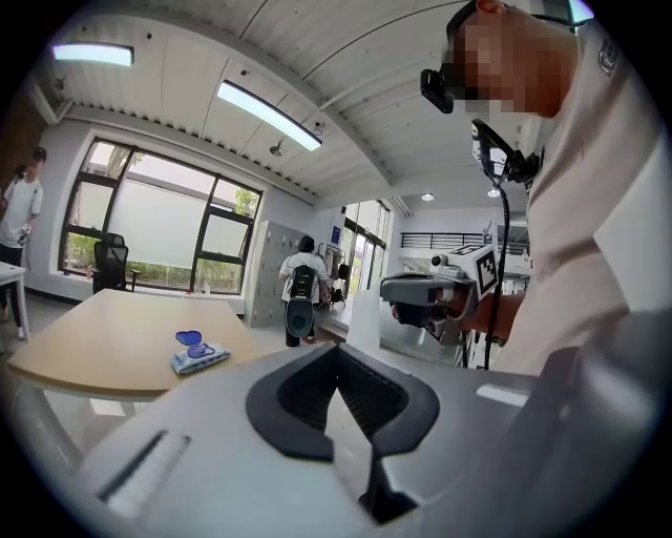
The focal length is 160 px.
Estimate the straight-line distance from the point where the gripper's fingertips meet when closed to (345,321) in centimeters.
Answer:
313.9

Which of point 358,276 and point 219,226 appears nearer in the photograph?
point 219,226

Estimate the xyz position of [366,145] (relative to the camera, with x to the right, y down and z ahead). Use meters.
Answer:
(0.446, -1.674, 1.873)

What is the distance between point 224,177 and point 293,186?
149.4cm

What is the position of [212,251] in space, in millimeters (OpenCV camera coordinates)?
(-2386, -273, 2641)

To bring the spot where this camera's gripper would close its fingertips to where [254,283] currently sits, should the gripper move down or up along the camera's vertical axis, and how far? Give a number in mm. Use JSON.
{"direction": "down", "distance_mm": 262}

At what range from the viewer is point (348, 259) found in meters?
5.527

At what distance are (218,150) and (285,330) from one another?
350.6cm

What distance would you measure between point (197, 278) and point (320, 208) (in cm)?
310.4

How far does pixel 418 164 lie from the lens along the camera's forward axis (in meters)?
2.025

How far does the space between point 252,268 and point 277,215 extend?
1.280 m

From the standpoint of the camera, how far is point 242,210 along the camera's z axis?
297.6 centimetres

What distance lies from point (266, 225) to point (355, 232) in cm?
358.0

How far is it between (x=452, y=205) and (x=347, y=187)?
19.331ft

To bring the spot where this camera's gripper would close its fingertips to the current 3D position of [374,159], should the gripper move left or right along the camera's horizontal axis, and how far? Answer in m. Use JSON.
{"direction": "right", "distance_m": 0.569}

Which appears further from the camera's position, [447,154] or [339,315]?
[339,315]

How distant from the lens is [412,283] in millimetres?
190

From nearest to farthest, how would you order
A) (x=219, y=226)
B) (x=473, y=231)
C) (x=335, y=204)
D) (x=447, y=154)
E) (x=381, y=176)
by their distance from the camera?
(x=447, y=154) < (x=381, y=176) < (x=219, y=226) < (x=335, y=204) < (x=473, y=231)

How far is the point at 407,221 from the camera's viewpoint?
25.746 feet

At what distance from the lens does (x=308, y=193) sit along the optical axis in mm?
3655

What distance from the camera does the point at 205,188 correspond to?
236.6 centimetres

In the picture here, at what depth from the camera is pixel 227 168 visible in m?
2.332

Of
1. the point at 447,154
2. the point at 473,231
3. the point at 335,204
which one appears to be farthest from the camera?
the point at 473,231

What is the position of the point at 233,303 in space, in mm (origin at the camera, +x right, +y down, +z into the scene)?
(-1957, 727, 2720)

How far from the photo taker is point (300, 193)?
3.514 m

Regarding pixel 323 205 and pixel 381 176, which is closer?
pixel 381 176

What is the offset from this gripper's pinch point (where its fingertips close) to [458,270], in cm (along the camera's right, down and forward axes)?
(17.0, -4.6, 8.5)
